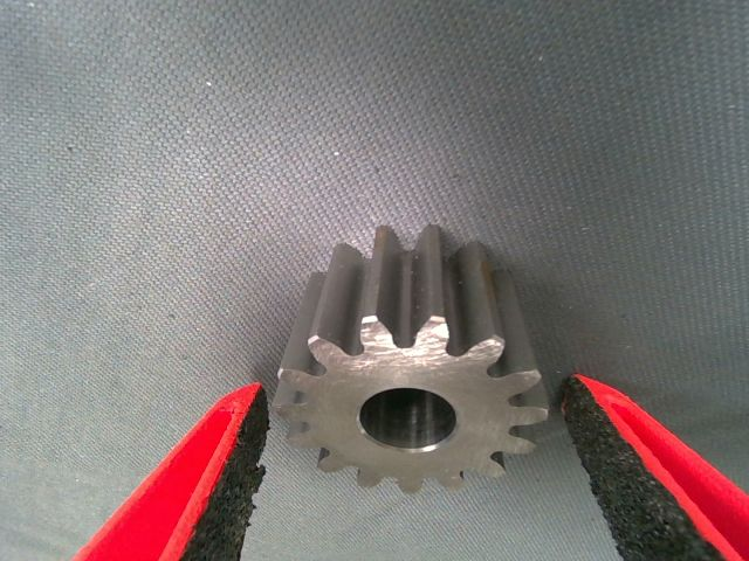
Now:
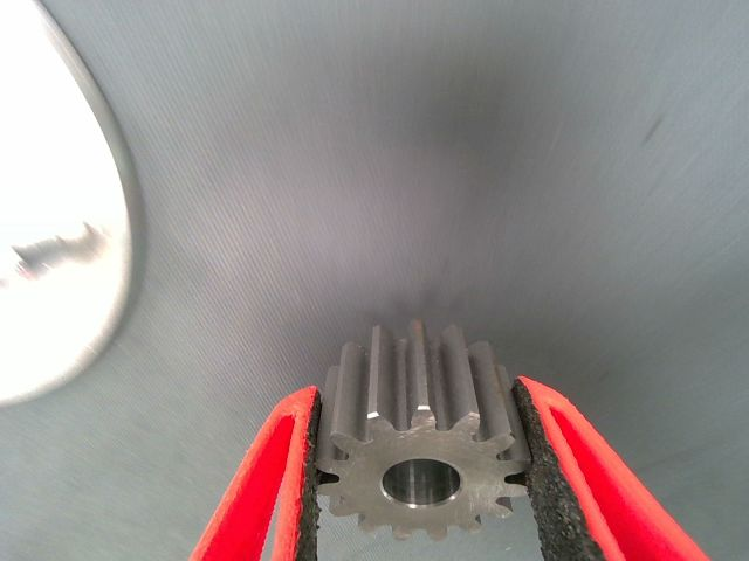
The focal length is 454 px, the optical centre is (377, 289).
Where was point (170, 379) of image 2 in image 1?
[54, 262]
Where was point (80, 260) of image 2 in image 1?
out of view
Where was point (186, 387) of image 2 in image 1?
[83, 274]
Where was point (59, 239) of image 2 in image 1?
out of view
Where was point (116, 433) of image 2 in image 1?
[18, 352]
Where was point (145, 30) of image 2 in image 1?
out of view
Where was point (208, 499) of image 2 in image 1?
[175, 440]
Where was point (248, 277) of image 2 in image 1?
[105, 34]
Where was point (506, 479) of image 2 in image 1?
on the gripper
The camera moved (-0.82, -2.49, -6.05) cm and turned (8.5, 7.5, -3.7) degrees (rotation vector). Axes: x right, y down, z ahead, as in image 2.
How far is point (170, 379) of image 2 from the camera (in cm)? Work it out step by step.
In image 1: (54, 262)
Lens distortion: small
Corrected for the turn = (54, 262) rotated by (-8.5, -7.5, 3.7) degrees = (-44, 305)
Shift in x = -44 − 170 = -214 px
Pixels from centre = -44 − 377 = -421 px
Depth = (focal length × move right − pixels from centre × move ahead) / shift = (454 × (-0.82) − (-421) × (-6.05)) / (-214) = (-372.28 − 2547.05) / (-214) = -2919.33 / (-214) = 13.6 cm
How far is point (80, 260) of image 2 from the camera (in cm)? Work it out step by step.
In image 1: out of view, so can't triangulate
Depth by eye ≈ 11.1 cm
